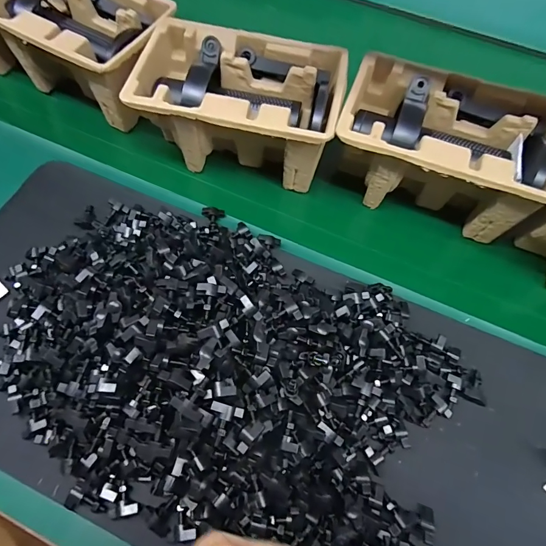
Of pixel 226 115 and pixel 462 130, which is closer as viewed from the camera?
pixel 226 115

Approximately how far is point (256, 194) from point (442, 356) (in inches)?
11.75

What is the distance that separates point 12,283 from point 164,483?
25.7cm

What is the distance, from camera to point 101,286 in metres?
0.325

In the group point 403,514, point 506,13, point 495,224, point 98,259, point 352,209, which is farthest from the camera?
point 506,13

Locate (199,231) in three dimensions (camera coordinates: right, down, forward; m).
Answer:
(-0.081, -0.046, 0.411)

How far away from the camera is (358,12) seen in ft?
3.137

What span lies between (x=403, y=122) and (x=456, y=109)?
6.8 cm

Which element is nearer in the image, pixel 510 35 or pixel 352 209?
pixel 352 209

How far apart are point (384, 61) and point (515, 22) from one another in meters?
0.689

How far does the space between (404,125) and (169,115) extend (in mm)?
247

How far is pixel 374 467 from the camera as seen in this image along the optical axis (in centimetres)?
33.2

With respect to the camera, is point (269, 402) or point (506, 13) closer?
point (269, 402)

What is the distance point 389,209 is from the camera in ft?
1.599

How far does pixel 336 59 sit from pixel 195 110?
0.603 feet

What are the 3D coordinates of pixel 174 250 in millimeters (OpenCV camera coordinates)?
(-98, -22, 370)

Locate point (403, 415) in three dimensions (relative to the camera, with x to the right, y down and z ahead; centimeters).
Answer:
(11.9, 13.0, 34.8)

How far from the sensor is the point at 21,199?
433mm

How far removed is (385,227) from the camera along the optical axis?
0.499m

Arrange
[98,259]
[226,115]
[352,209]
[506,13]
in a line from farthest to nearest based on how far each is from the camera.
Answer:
[506,13]
[352,209]
[226,115]
[98,259]

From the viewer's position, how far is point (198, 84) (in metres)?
0.408

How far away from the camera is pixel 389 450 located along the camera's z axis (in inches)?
13.39

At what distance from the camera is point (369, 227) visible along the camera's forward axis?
503 millimetres
